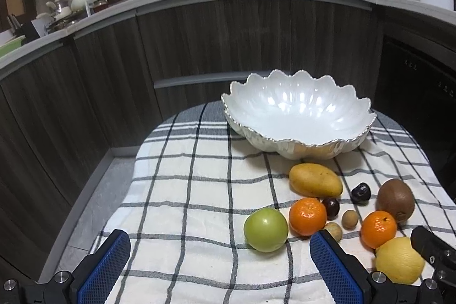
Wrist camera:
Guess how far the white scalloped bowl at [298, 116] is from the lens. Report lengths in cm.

Roughly 43.0 centimeters from the viewpoint.

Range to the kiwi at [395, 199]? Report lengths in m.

0.205 meters.

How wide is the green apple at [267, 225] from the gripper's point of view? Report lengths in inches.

It's about 1.8 inches across.

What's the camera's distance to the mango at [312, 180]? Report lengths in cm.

The camera is 26.3 centimeters from the mango at [312, 180].

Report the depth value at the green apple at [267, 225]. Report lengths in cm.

About 21.0 centimeters.

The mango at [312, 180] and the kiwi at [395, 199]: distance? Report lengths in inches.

Best guess: 4.6 inches.

